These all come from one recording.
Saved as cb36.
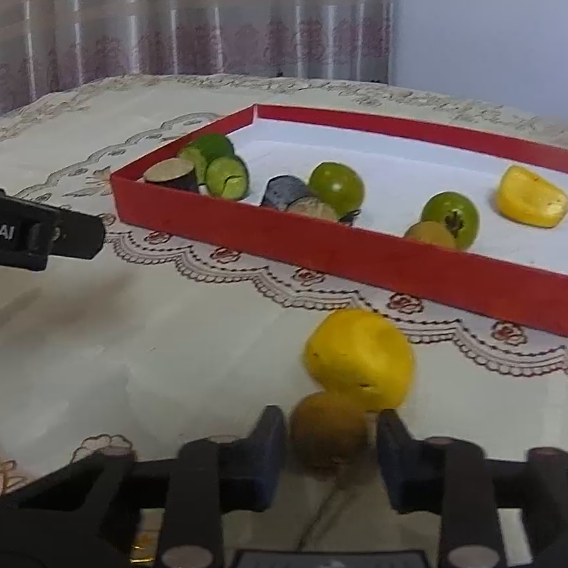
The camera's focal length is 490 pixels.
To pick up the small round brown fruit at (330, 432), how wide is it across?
Roughly 2.3 cm.
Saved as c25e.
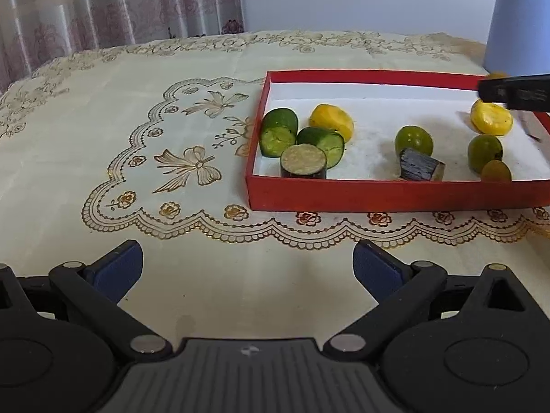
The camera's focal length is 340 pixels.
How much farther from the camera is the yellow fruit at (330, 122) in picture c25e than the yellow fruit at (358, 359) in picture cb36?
12.1 cm.
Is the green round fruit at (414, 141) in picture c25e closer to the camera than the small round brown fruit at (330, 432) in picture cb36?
No.
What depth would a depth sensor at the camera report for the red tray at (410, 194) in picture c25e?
Roughly 21.8 cm.
